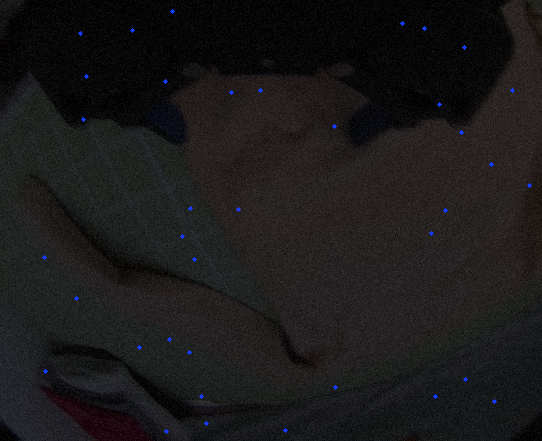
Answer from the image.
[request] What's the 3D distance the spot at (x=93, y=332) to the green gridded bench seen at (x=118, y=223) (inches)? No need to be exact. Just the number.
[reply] 11
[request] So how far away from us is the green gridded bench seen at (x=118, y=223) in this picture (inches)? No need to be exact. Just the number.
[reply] 7
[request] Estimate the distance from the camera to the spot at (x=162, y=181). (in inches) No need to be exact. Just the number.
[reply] 7
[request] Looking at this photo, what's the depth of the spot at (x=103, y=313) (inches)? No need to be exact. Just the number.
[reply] 11
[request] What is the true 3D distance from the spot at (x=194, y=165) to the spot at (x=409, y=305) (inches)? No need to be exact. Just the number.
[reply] 11
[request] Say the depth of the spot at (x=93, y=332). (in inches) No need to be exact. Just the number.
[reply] 12
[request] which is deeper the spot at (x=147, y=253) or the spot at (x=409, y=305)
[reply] spot at (x=409, y=305)
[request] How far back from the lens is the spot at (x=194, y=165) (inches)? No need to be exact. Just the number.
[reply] 6
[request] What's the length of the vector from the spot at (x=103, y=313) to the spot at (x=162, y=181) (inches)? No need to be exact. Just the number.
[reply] 10
